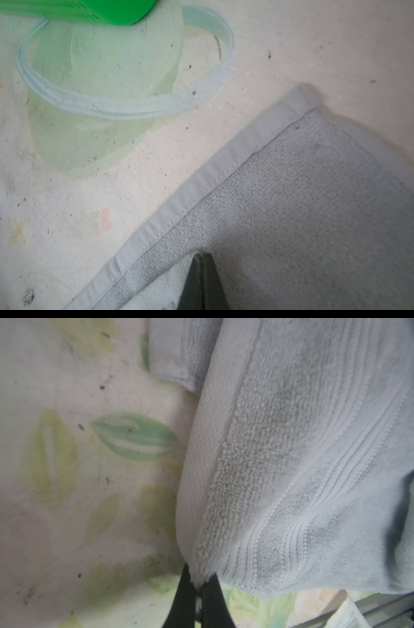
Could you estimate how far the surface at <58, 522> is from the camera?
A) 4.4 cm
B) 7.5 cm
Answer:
B
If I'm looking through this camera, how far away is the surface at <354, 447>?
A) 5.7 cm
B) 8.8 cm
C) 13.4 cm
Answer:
B
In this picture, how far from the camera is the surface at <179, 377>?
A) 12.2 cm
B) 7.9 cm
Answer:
B
